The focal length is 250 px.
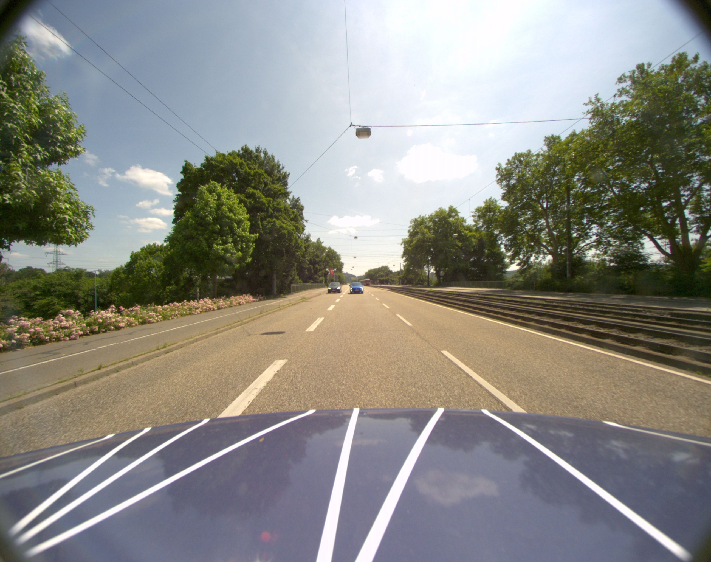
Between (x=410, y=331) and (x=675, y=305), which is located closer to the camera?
(x=410, y=331)

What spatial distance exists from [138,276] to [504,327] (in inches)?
1769

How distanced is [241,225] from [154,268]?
27.8m

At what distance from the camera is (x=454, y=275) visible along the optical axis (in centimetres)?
6468

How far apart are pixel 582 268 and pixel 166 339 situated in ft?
119

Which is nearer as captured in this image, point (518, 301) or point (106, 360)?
point (106, 360)

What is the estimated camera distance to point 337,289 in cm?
3447

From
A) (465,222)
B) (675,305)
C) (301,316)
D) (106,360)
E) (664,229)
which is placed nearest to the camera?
(106,360)

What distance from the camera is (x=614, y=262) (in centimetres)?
2367

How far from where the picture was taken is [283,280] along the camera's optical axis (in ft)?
99.6

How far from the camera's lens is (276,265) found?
2491 cm

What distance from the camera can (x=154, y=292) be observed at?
114 ft

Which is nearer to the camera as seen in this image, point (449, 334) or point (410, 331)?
point (449, 334)

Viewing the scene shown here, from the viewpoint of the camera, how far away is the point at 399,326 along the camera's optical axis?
9.62 m

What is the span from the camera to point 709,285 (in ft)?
51.0

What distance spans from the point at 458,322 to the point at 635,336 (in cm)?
508

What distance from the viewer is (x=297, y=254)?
2602 centimetres

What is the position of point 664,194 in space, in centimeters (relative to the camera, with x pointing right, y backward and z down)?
(1884, -1530, -549)

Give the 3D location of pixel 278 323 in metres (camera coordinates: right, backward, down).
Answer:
(-3.37, -10.70, 1.68)

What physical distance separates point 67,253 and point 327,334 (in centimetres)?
770

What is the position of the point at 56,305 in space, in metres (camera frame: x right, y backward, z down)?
(-47.32, -39.27, 3.37)

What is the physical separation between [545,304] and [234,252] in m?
19.9

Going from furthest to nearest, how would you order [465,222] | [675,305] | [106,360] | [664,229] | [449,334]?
[465,222], [664,229], [675,305], [449,334], [106,360]
